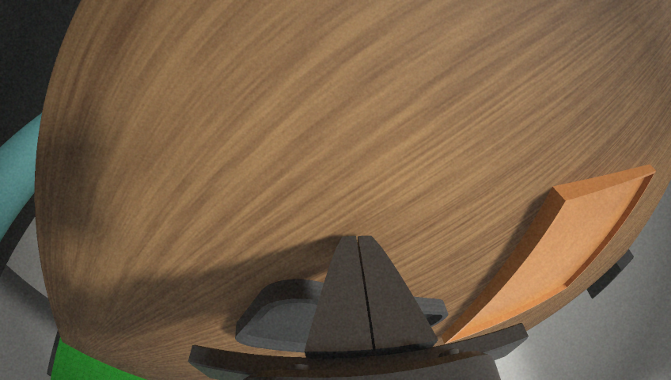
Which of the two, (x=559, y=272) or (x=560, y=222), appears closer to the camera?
(x=560, y=222)

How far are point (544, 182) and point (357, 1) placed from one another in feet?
0.369

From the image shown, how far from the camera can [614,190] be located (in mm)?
110

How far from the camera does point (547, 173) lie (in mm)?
87

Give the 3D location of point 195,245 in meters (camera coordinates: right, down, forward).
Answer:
(-0.055, 0.022, 0.087)

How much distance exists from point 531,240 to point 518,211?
0.030 meters

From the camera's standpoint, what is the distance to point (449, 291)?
0.146 meters

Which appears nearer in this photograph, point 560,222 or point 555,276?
point 560,222

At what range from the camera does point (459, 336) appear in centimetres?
22.6

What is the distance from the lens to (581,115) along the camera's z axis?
6.8cm

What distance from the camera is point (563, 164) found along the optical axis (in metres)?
0.085

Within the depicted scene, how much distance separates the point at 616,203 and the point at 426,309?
21.5 cm

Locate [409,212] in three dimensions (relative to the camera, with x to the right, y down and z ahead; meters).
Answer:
(0.027, 0.008, 0.089)

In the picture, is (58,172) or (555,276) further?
(555,276)

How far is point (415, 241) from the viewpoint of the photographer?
0.101 m

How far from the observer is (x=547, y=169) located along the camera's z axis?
8.5 centimetres

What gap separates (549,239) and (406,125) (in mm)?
149

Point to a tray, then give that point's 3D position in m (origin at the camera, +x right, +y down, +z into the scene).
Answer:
(555, 247), at (0.171, 0.045, 0.138)
